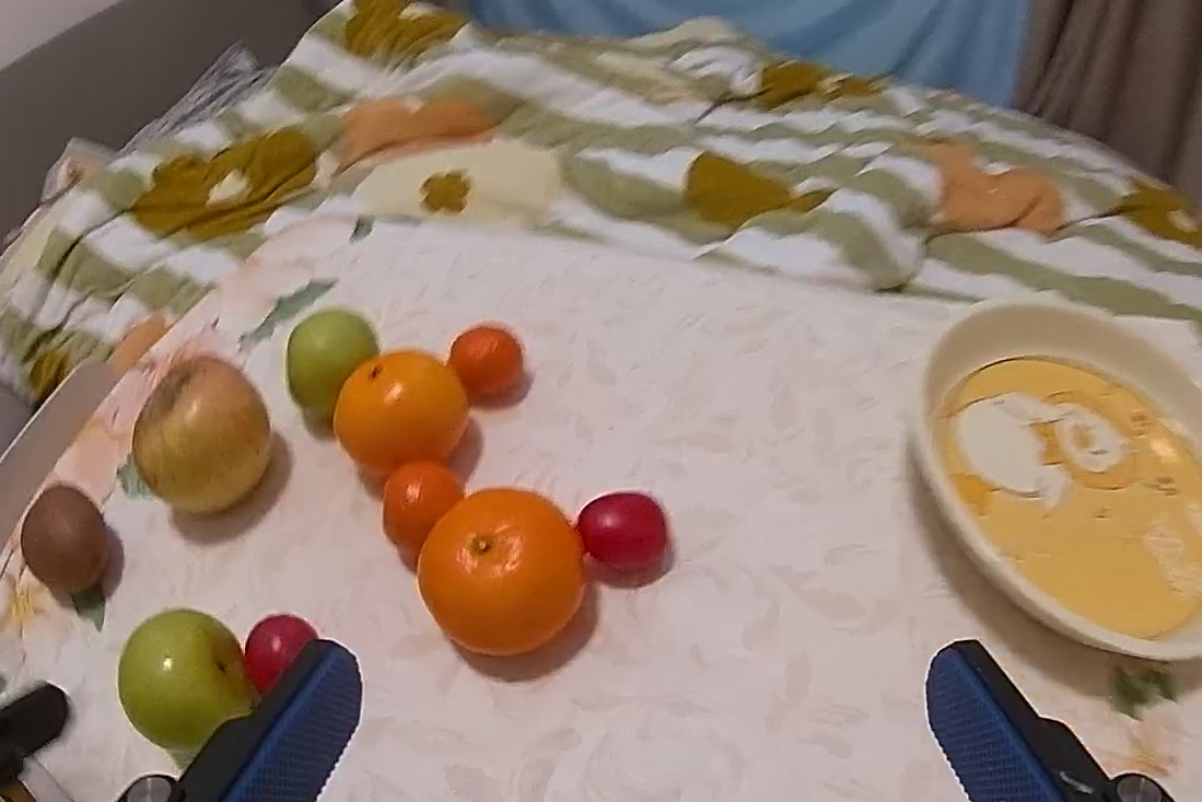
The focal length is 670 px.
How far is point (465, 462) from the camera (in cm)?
29.0
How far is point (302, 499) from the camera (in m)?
0.280
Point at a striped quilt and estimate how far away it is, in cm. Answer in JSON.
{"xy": [691, 142], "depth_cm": 78.3}
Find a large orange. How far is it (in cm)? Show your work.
Position in the image: (503, 562)
Endpoints: (445, 630), (563, 513)
Size in pixels = sqrt((563 - 445)^2 + (630 - 513)^2) = 166 px
True size: about 5.6 cm
Distance = focal length * true size / size in pixels = 670 * 5.6 / 166 = 22.6 cm
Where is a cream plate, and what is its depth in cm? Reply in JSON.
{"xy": [1074, 336], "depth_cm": 29.9}
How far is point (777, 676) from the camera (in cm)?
22.2
